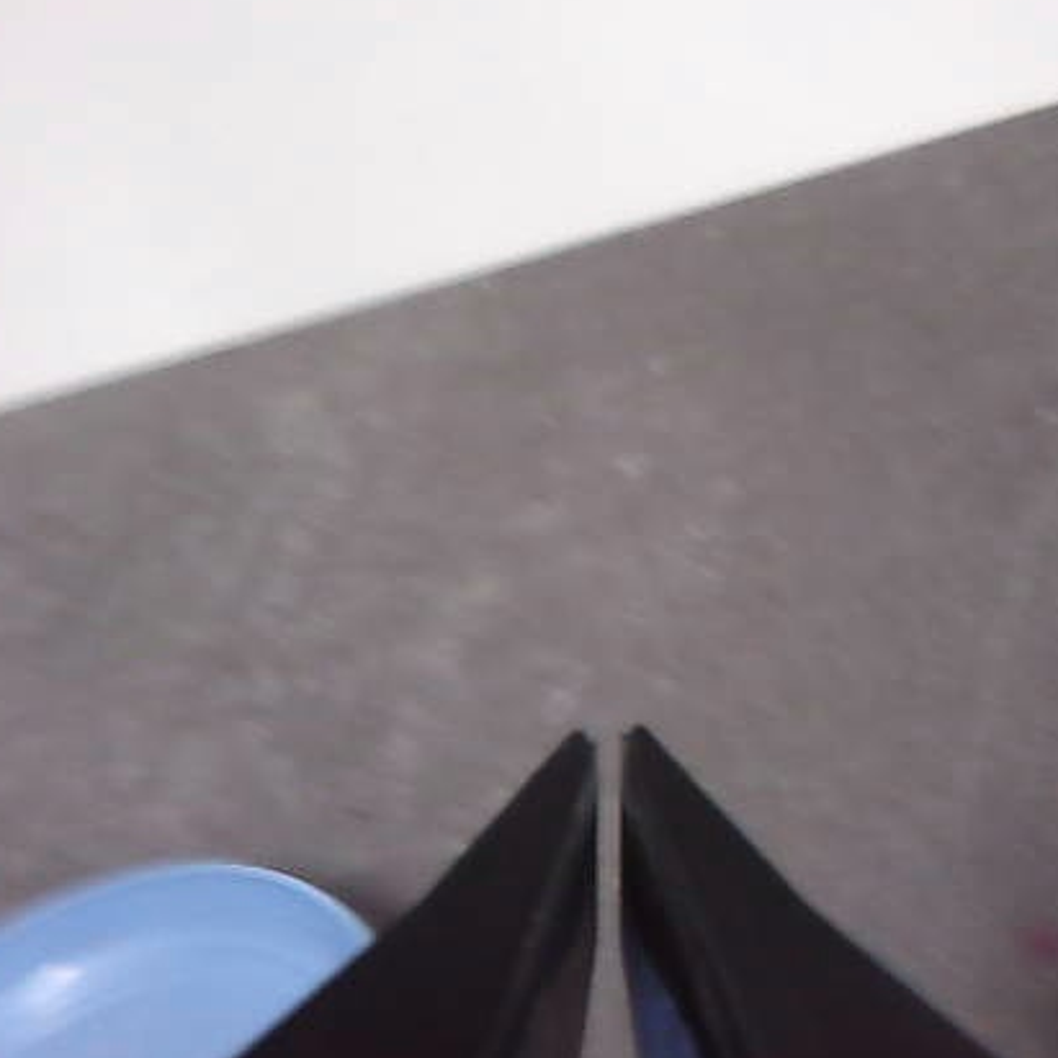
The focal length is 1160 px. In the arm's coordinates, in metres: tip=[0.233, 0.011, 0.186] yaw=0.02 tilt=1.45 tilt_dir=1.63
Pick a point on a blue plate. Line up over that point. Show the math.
Blue plate: at (137, 976)
Spot straight below the gripper: below the image
Error right in the image ≈ -0.193 m
Error up in the image ≈ 0.134 m
Image right, in the arm's axes = (cos(yaw), sin(yaw)) = (cos(0.02), sin(0.02)) = (1.000, 0.020)
Image up, in the arm's axes = (-sin(yaw), cos(yaw)) = (-0.020, 1.000)
Move = error right · image right + error up · image up = -0.193 · (1.000, 0.020) + 0.134 · (-0.020, 1.000) = (-0.196, 0.130) m
Target = tip + move = (0.233, 0.011) + (-0.196, 0.130) = (0.037, 0.141) m
Distance to move = √((-0.196)² + 0.130²) = 0.235 m
Lined up before moving (within 0.02 m)? 0.235 ≥ 0.02, so no
